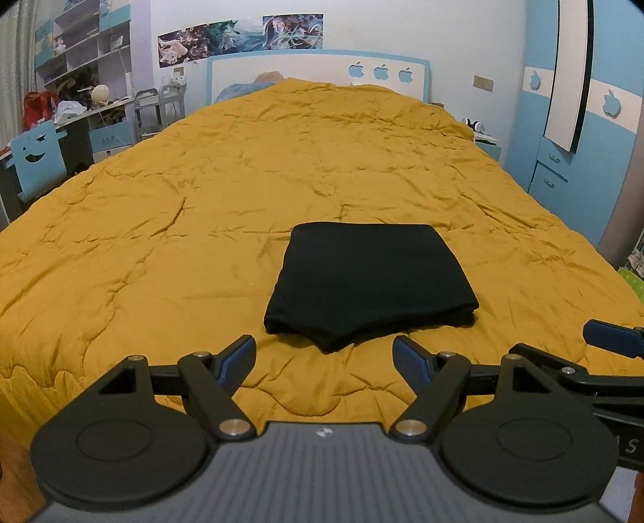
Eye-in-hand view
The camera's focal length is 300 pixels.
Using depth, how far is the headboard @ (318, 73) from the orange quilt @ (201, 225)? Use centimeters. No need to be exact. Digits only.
172
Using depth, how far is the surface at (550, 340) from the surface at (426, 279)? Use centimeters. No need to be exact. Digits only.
18
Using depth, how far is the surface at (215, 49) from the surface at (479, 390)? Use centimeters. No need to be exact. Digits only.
237
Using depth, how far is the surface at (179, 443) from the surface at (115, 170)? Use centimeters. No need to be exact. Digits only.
96
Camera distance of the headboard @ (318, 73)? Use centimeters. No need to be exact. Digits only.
171
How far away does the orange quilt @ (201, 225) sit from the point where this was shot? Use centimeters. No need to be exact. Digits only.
53
